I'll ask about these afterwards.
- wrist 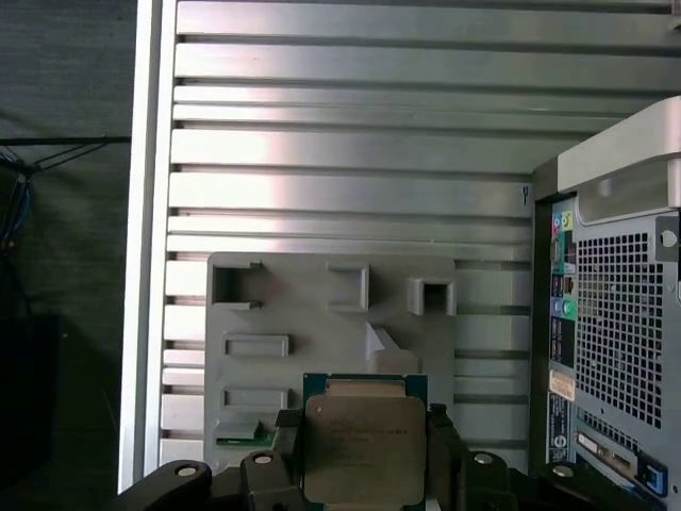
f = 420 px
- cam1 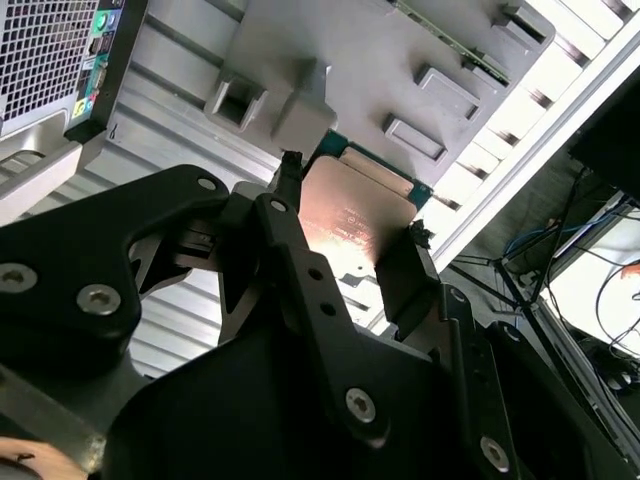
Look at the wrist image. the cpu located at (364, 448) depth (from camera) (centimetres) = 15
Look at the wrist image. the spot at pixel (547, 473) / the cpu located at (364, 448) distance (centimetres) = 6
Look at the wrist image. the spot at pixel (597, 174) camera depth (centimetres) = 27
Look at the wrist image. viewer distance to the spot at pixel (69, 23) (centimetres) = 127
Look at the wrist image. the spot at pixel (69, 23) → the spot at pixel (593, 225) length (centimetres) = 156
